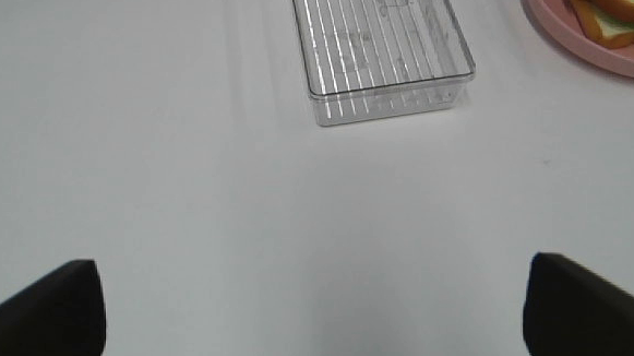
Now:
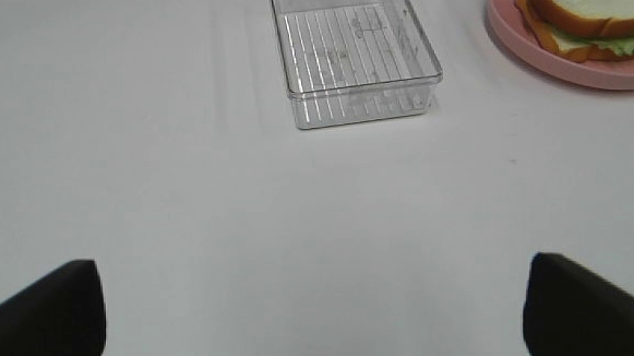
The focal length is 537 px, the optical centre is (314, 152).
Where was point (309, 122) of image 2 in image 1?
[330, 119]
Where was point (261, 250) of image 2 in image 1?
[283, 265]
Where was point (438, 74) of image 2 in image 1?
[470, 72]
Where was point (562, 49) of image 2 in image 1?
[606, 35]
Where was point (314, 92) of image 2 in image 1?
[338, 93]
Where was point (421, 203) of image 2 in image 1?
[449, 213]
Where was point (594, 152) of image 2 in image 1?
[633, 154]
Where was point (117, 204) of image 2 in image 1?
[134, 212]
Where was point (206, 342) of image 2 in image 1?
out of view
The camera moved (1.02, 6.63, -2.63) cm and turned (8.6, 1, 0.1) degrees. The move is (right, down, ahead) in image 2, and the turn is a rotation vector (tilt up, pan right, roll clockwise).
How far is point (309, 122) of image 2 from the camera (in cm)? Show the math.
In image 1: (330, 119)
Lens distortion: small
Without the rotation = (330, 119) rotated by (-8.6, -1, -0.1) degrees = (321, 200)
Shift in y = 200 - 122 = 78 px
Pixels from centre = 200 - 152 = 48 px
Depth = (focal length · move down - pixels from centre · move ahead) / shift = (537 · 6.63 - 48 · (-2.63)) / 78 = (3560.31 - (-126.24)) / 78 = 3686.55 / 78 = 47.3 cm
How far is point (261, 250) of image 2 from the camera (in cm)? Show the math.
In image 1: (283, 265)
Lens distortion: small
Without the rotation = (283, 265) rotated by (-8.6, -1, -0.1) degrees = (272, 353)
Shift in y = 353 - 250 = 103 px
Pixels from centre = 353 - 152 = 201 px
Depth = (focal length · move down - pixels from centre · move ahead) / shift = (537 · 6.63 - 201 · (-2.63)) / 103 = (3560.31 - (-528.63)) / 103 = 4088.94 / 103 = 39.7 cm
